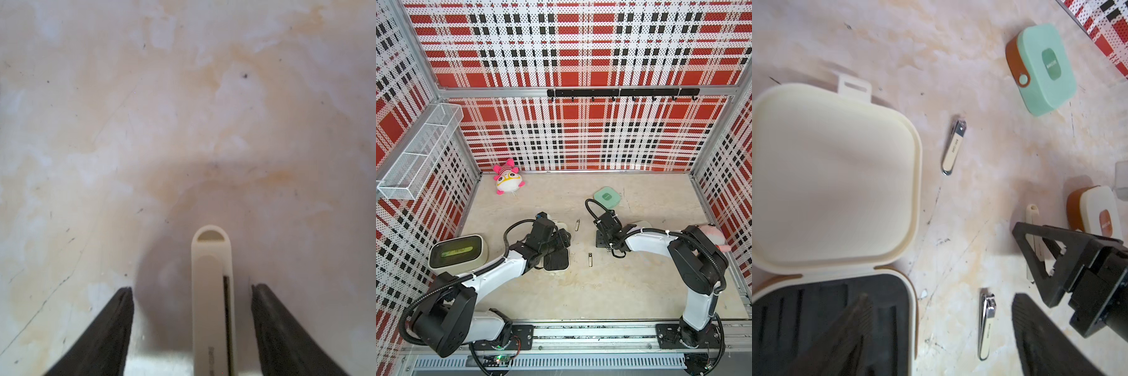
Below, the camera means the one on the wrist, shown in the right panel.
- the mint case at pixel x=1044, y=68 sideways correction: right: 13.6 cm
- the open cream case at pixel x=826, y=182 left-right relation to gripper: left
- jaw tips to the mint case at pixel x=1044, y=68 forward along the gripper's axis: 25.1 cm
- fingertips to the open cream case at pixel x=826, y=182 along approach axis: 7.2 cm
